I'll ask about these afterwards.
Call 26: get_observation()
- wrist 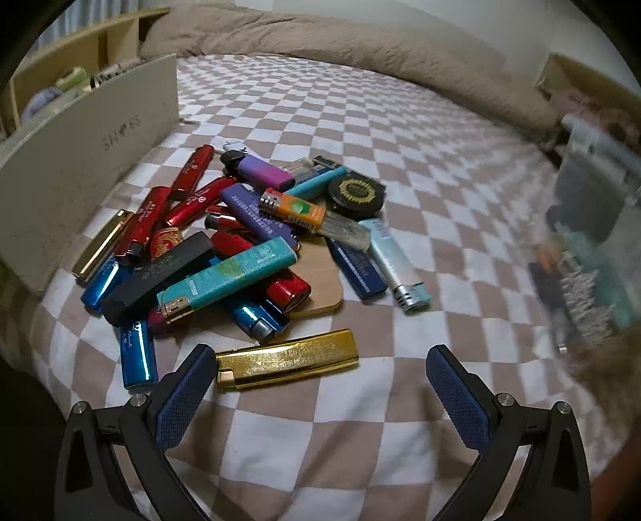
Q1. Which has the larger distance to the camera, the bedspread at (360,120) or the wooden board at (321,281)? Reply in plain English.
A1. Probably the bedspread.

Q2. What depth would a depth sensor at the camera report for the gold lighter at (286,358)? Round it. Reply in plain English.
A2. 0.12 metres.

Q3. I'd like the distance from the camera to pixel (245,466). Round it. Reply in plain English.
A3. Maybe 0.09 metres.

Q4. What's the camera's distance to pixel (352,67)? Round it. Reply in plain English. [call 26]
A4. About 0.66 metres from the camera.

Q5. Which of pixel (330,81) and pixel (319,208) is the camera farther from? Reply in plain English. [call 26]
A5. pixel (330,81)

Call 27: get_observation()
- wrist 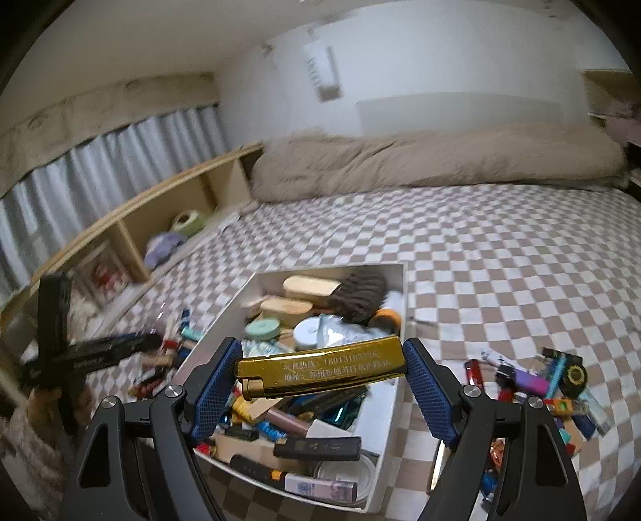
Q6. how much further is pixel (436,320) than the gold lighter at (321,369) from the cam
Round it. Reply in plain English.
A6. 0.27 metres.

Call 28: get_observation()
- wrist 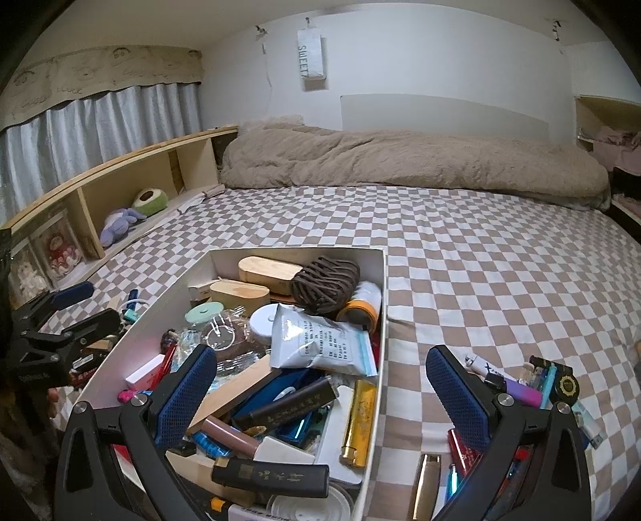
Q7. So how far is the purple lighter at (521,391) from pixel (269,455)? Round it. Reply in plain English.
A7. roughly 0.26 metres

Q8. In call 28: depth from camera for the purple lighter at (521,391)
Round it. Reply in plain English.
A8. 0.19 metres.

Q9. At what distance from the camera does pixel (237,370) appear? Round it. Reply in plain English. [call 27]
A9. It's roughly 0.10 metres from the lens.

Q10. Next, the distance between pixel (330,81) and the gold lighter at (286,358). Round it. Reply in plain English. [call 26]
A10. Somewhere around 0.65 metres.

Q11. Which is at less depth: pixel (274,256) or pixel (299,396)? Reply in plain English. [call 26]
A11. Pixel (299,396).

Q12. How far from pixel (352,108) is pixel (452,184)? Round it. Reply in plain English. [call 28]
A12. Close to 0.64 metres.

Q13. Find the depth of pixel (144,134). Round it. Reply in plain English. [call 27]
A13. The depth is 0.85 metres.

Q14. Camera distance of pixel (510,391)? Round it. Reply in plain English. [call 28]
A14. The depth is 0.19 metres.

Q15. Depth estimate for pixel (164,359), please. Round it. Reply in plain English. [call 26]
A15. Around 0.11 metres.

